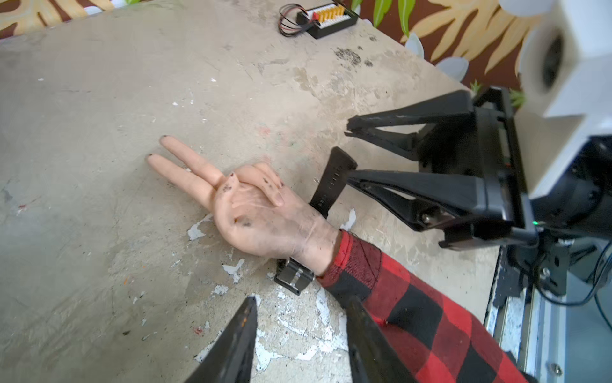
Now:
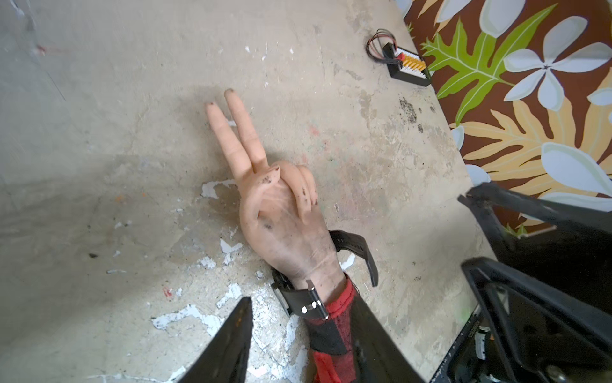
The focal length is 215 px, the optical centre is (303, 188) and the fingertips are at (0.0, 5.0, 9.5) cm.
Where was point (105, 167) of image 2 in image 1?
[106, 263]
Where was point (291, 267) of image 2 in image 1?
[286, 248]
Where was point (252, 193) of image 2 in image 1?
[219, 205]
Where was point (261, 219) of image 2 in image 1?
[238, 222]
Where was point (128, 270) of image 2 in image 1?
[158, 330]
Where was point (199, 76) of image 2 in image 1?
[145, 151]
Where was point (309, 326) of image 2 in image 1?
[331, 291]
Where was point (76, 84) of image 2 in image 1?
[57, 215]
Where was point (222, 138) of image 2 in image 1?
[174, 177]
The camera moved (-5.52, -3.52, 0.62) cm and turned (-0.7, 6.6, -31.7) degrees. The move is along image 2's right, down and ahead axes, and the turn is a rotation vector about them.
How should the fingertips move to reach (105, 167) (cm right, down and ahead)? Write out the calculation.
In image 1: (106, 263)
Lens distortion: small
Without the rotation = (106, 263) rotated by (0.7, -6.6, 31.7) degrees = (44, 133)
Disparity in x = 44 - 105 = -61 px
Pixels from centre = 44 - 303 = -259 px
Depth = (focal length × move right - pixels from centre × move ahead) / disparity = (215 × (-5.52) - (-259) × 0.62) / (-61) = (-1186.8 - (-160.58)) / (-61) = -1026.22 / (-61) = 16.8 cm
Right of the camera ≈ -15.5 cm
Down from the camera ≈ -1.5 cm
Offset = (right, down, depth) - fingertips = (-15.5, -1.5, 16.8) - (0.0, 5.0, 9.5) = (-15.5, -6.5, 7.3) cm
If I closed now, would that point be between the fingertips? no
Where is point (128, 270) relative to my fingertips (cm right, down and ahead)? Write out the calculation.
In image 1: (158, 330)
Lens distortion: small, but non-square pixels can throw off triangulation
Depth by eye ≈ 16.7 cm
Right of the camera ≈ -13.6 cm
Down from the camera ≈ 6.0 cm
Offset = (right, down, depth) - fingertips = (-13.6, 6.0, 16.7) - (0.0, 5.0, 9.5) = (-13.6, 1.0, 7.2) cm
If I closed now, would that point be between the fingertips? no
